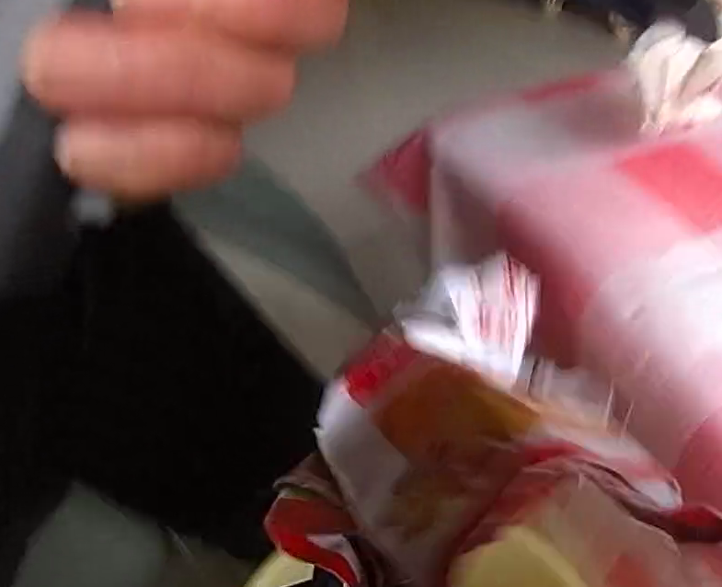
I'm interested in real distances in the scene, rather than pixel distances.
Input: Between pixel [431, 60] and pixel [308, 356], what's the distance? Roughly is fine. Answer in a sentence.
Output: The straight-line distance between pixel [431, 60] and pixel [308, 356] is 114cm.
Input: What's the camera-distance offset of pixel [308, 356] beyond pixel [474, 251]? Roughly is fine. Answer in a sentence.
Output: The depth of pixel [308, 356] exceeds that of pixel [474, 251] by 25cm.
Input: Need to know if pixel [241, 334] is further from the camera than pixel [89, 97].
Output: yes
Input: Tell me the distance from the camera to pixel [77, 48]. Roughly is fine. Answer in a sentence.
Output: Along the camera's viewing axis, pixel [77, 48] is 7cm out.
